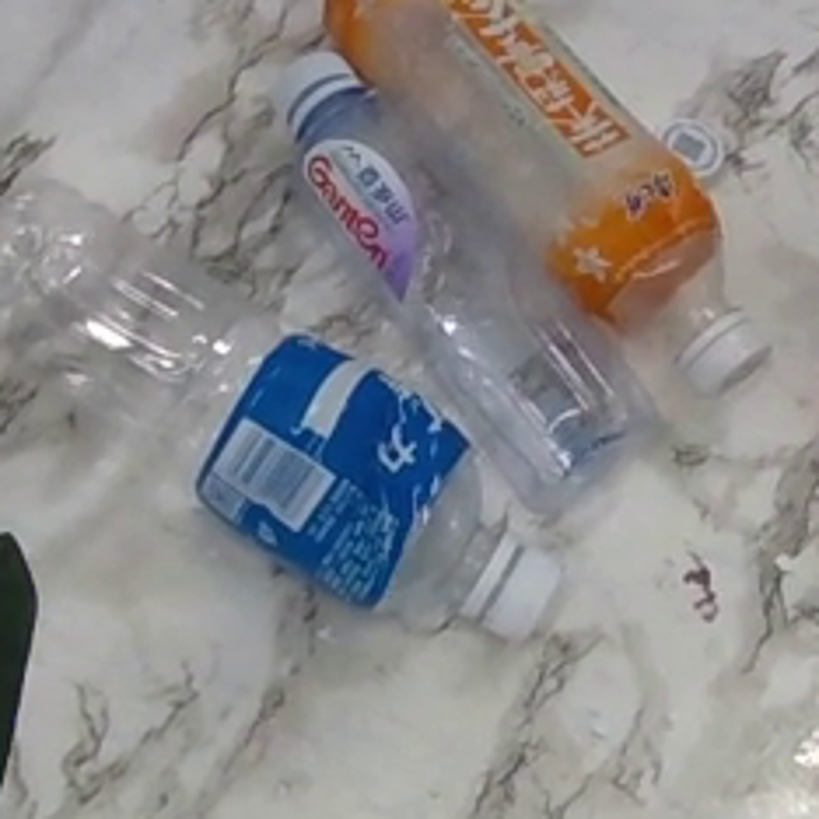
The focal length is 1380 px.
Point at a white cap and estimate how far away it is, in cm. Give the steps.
Pixel: (523, 582)
Opposite edges: (494, 631), (538, 551)
Apparent size = √((538 − 494)² + (631 − 551)²) = 91 px
Real size ≈ 2.9 cm
Distance = focal length × real size ÷ apparent size = 1380 × 2.9 ÷ 91 = 44.0 cm
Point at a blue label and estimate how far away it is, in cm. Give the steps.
Pixel: (327, 463)
Opposite edges: (235, 413), (417, 518)
Apparent size = √((417 − 235)² + (518 − 413)²) = 210 px
Real size ≈ 6.4 cm
Distance = focal length × real size ÷ apparent size = 1380 × 6.4 ÷ 210 = 42.1 cm
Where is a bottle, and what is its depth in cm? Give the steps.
Pixel: (428, 15)
Opposite edges: (502, 205), (611, 101)
Apparent size = √((611 − 502)² + (205 − 101)²) = 151 px
Real size ≈ 5.3 cm
Distance = focal length × real size ÷ apparent size = 1380 × 5.3 ÷ 151 = 48.4 cm
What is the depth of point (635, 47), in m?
0.584
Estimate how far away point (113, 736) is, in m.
0.421
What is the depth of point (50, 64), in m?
0.523
